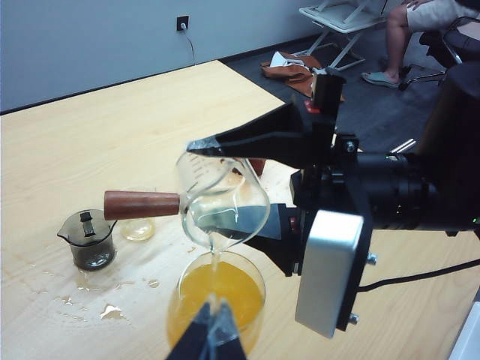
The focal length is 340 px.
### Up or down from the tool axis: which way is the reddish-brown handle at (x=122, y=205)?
down

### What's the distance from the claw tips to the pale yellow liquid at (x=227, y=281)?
18.5 centimeters

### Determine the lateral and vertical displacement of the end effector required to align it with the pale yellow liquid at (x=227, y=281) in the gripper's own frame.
left 0.7 centimeters, then down 12.5 centimeters

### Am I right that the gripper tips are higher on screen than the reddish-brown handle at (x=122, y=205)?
no

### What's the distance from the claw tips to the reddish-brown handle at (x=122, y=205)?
13.7 centimeters

